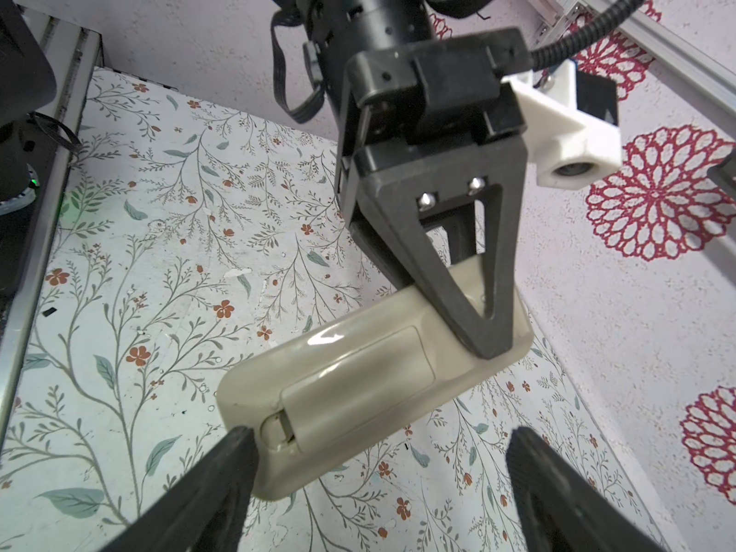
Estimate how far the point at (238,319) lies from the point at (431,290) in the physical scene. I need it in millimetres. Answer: 264
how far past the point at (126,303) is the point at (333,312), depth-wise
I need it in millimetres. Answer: 104
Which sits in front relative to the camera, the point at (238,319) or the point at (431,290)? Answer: point at (431,290)
